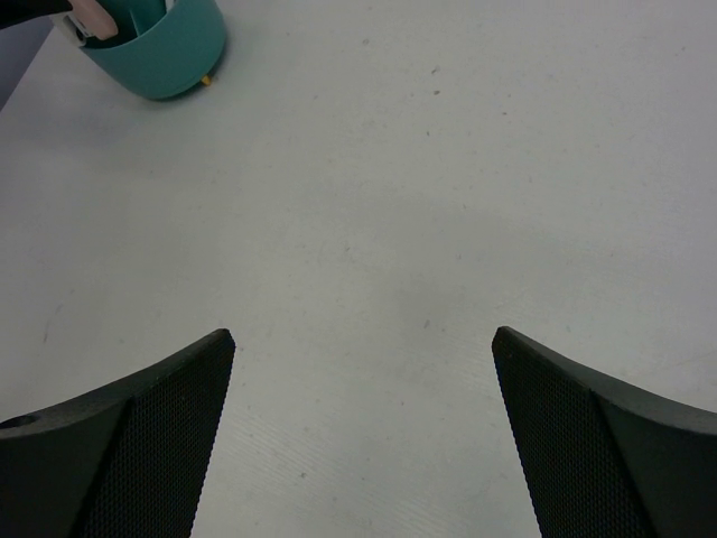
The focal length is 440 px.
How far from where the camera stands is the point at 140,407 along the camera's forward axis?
90 mm

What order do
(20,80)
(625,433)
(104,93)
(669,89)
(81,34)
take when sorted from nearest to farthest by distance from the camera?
1. (625,433)
2. (669,89)
3. (81,34)
4. (104,93)
5. (20,80)

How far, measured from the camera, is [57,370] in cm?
44.6

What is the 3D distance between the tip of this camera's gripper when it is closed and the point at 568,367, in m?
0.066

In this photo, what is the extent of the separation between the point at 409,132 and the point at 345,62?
121 millimetres

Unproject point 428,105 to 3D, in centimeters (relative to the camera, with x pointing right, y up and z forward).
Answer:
(6.1, 16.8, 43.6)

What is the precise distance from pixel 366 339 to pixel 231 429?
0.473 ft

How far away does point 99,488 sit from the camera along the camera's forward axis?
0.251ft

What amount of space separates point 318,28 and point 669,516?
547mm

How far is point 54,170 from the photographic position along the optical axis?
53.1cm

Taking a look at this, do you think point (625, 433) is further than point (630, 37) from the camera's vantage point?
No

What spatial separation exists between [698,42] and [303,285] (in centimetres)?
41.9

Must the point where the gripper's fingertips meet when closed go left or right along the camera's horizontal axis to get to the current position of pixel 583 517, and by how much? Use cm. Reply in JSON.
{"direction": "right", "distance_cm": 4.6}

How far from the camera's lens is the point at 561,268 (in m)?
0.361

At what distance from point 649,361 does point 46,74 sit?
77.2cm

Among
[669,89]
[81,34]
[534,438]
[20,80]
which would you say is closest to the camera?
[534,438]

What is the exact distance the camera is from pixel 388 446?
1.154 ft

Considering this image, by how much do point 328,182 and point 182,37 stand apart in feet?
0.684

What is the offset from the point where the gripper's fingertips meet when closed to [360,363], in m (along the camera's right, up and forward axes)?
(-0.005, -0.057, 0.227)

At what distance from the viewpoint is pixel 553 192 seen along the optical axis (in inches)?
15.02

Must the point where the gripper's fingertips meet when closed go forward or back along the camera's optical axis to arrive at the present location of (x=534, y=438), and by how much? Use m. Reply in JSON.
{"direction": "back", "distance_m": 0.033}

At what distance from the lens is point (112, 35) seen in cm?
43.0

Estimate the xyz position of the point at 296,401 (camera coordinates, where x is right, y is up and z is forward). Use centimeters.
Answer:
(-6.1, -10.8, 38.0)

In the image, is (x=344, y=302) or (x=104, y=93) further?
(x=104, y=93)

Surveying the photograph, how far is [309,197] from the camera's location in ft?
1.431

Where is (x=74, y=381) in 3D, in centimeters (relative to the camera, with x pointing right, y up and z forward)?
(-29.4, -10.6, 43.8)

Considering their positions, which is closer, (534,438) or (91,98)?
(534,438)
